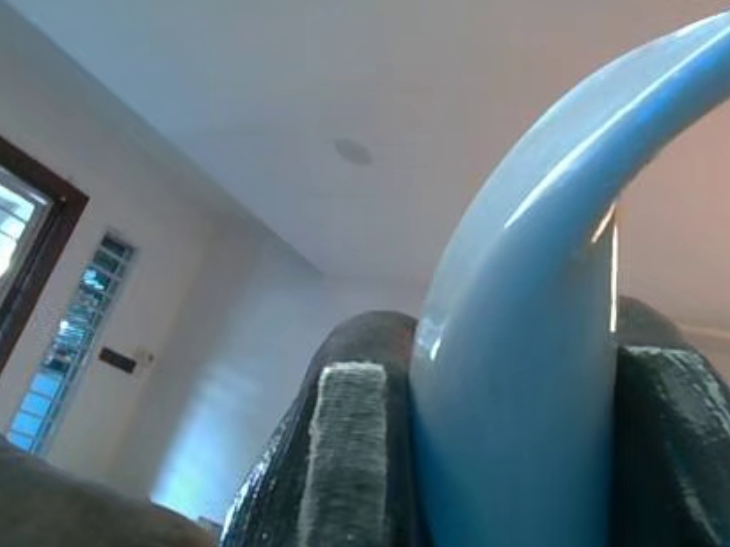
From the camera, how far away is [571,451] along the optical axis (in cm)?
6.4

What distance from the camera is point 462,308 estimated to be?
2.65 inches

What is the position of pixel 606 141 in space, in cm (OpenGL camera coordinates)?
(2.3, 1.2, -6.7)

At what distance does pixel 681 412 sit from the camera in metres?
0.061

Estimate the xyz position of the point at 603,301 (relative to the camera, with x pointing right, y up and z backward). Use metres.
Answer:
(0.023, -0.003, -0.068)

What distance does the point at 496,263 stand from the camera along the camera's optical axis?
0.066 meters

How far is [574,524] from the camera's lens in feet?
0.214

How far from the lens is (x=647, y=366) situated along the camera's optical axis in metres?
0.068

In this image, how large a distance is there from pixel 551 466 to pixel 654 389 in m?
0.012

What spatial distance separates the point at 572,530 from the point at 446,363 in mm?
20

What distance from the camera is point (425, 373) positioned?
6.9 cm

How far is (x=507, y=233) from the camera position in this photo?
67 millimetres

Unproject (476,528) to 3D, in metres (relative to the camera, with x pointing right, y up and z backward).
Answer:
(0.011, -0.024, -0.066)

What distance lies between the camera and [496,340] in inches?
2.54
